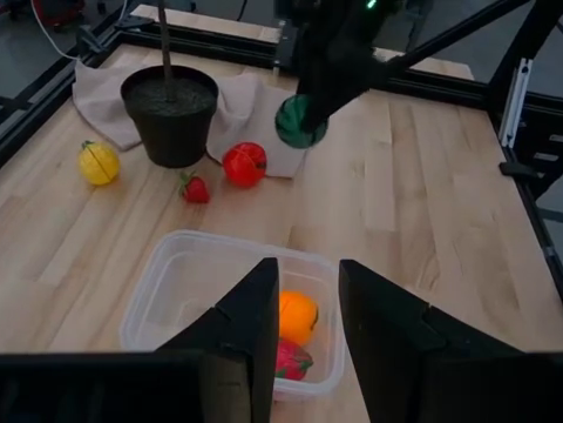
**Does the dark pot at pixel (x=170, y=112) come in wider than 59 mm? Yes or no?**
yes

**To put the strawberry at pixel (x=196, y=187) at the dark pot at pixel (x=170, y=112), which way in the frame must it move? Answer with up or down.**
up

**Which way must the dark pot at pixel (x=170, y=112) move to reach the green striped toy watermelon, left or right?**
right

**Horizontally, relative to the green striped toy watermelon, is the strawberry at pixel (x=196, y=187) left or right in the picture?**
left

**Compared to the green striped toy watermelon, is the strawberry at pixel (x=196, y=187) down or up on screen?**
down

